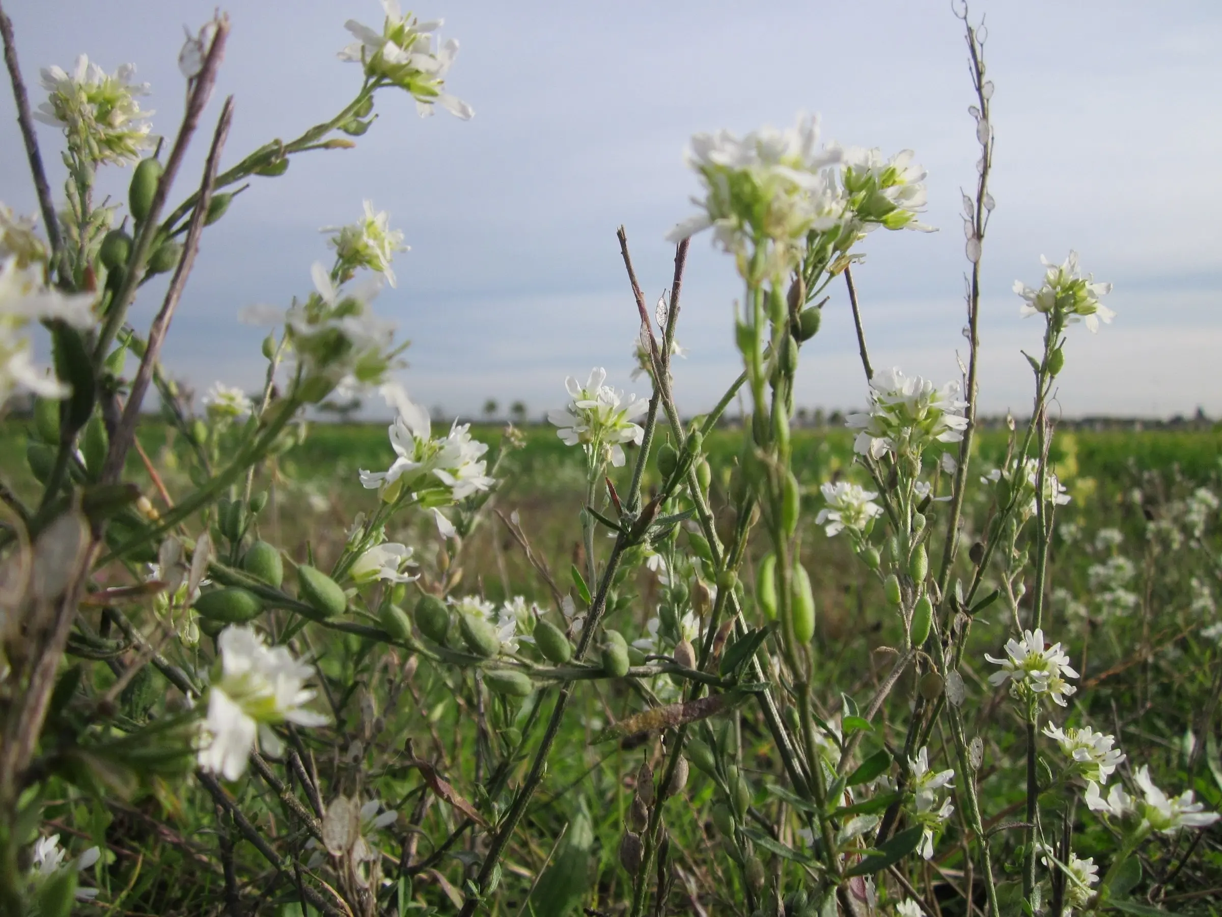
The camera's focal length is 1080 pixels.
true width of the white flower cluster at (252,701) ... 1 cm.
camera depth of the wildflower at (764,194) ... 9 cm.
